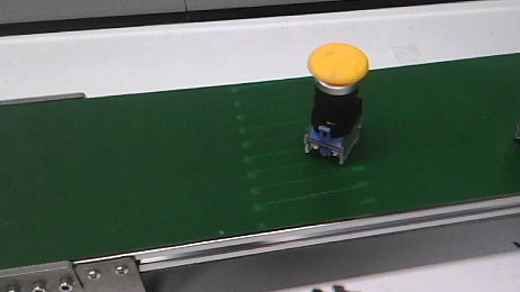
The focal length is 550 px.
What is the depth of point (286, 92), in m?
0.431
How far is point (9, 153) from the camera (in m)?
0.377
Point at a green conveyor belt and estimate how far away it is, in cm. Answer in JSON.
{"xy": [76, 178], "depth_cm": 36.6}
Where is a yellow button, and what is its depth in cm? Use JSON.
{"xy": [339, 64], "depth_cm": 33.0}
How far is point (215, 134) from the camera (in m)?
0.399
